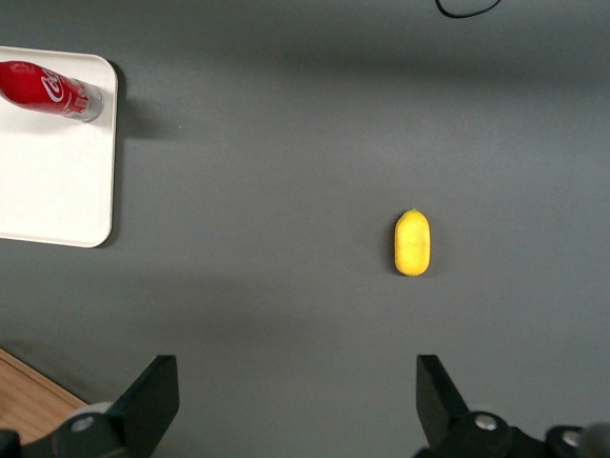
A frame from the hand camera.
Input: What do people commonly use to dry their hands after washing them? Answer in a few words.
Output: A towel.
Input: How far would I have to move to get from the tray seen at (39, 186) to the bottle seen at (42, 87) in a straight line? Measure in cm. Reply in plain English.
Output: Approximately 18.4 centimeters.
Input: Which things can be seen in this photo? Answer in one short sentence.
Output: There is a white tray with a red Coca-Cola bottle on it, a small yellow oblong object, a piece of wood, part of a black cable and two black gripper fingers on or above a grey surface.
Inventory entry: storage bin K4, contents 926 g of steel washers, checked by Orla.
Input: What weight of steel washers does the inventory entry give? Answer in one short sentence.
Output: The entry gives 926 g of steel washers.
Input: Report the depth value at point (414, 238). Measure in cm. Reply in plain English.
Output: About 52.9 centimeters.
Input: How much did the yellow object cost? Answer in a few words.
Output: Can't tell from the photo.
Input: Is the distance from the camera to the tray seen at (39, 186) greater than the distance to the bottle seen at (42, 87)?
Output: Yes
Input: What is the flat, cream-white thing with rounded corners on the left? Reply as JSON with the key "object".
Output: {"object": "tray"}
